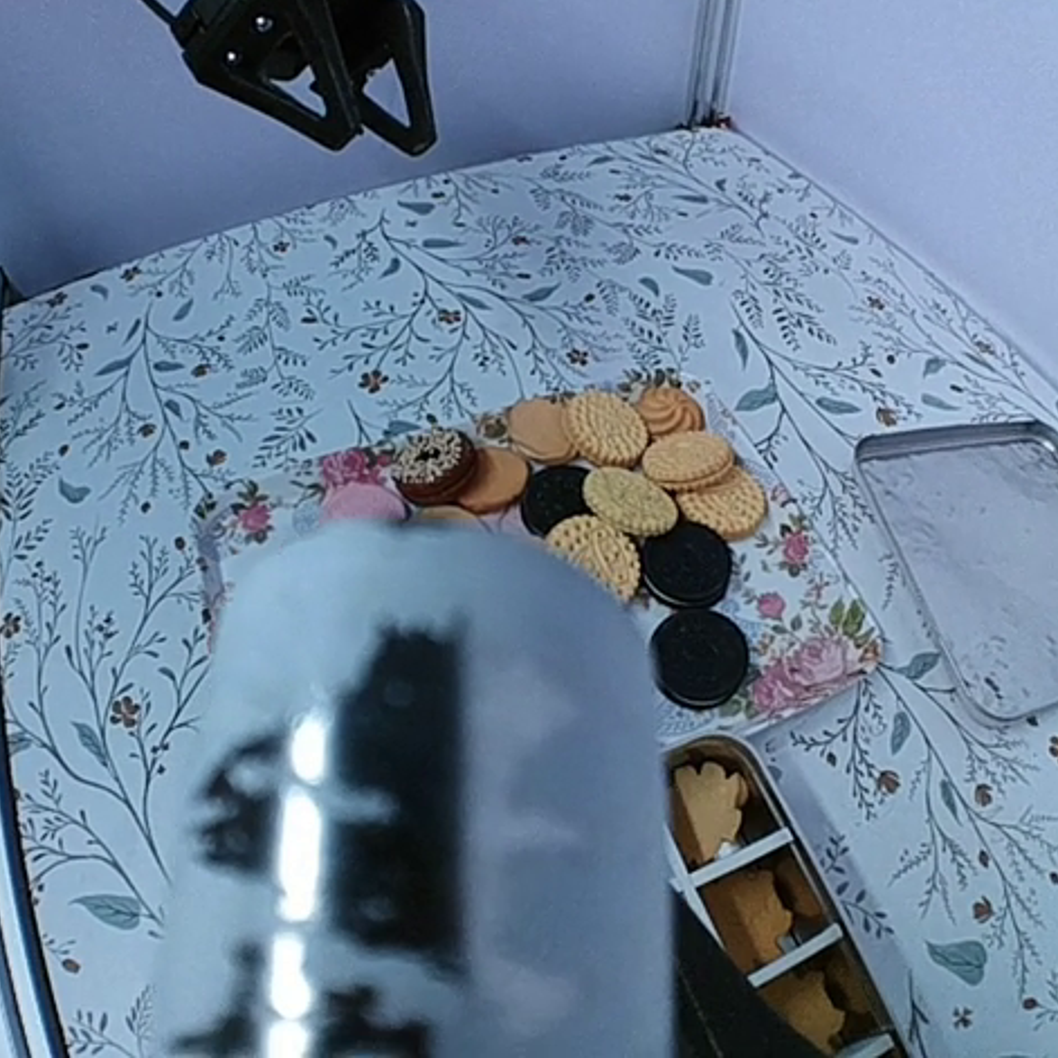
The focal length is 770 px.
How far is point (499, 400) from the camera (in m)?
0.443
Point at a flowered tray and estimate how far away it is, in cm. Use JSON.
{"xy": [809, 630], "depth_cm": 34.1}
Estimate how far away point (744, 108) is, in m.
0.688
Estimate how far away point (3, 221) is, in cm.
54.6
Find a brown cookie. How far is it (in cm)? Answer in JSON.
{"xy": [499, 475], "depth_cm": 39.1}
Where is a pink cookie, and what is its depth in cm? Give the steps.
Pixel: (340, 497)
Edges: (324, 502), (400, 500)
Apparent span = sqrt((400 - 324)^2 + (502 - 500)^2) = 76 px
Actual span: about 3.9 cm
Distance from the camera = focal length * actual span / apparent span = 770 * 3.9 / 76 = 39.5 cm
